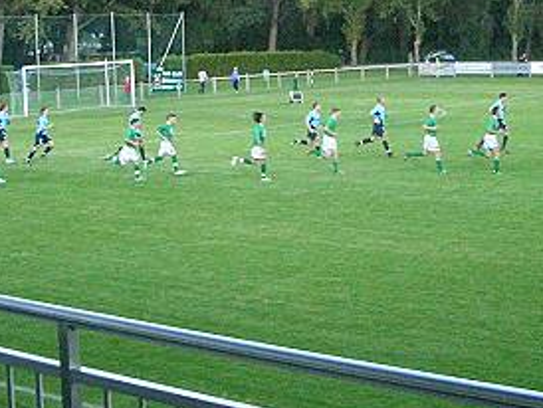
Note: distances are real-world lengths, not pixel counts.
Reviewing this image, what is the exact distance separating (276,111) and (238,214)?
76.8ft

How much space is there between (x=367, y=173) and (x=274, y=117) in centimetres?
1561

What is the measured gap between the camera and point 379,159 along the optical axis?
27.1m

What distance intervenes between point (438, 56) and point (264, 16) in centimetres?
1151

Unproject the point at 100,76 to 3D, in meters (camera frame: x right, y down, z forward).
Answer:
(-7.20, -5.36, 48.31)

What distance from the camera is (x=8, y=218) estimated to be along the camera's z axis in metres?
19.5

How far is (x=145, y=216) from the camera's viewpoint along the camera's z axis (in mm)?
19364

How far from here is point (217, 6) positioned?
7245cm

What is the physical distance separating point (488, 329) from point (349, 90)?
43.2 meters

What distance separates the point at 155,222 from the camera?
18734mm

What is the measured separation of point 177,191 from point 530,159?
27.8 feet

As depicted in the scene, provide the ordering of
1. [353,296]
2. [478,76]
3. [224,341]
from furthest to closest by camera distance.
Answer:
[478,76], [353,296], [224,341]

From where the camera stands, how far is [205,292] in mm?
13558

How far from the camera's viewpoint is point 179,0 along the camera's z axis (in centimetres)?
6667

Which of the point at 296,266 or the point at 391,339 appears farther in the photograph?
the point at 296,266

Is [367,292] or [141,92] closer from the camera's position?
[367,292]

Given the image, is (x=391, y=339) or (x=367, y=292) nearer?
(x=391, y=339)

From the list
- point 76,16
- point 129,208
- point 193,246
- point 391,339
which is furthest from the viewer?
point 76,16

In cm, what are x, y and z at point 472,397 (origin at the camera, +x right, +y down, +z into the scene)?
(44, 42, 257)

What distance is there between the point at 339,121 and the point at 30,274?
22910 mm

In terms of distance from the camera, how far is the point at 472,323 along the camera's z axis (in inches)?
465

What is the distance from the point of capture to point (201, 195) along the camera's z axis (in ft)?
72.3

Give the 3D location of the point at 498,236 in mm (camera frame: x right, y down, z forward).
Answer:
(3269, 465, 16889)
